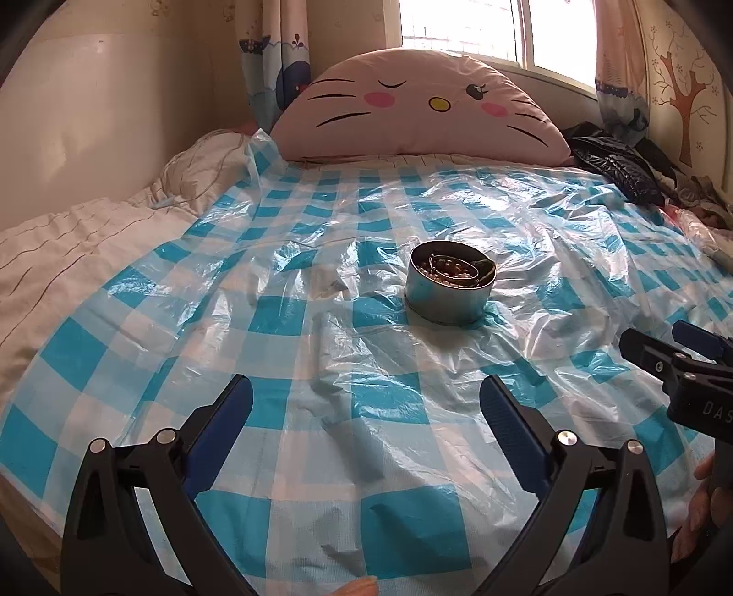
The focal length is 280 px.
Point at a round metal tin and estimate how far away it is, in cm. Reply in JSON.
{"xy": [451, 293], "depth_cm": 26.4}
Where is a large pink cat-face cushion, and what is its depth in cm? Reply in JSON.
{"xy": [412, 109], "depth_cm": 75.4}
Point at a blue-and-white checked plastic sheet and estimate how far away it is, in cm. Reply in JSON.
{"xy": [293, 329], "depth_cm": 28.2}
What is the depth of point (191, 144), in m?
0.798
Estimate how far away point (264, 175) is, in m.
0.674
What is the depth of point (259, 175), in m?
0.653
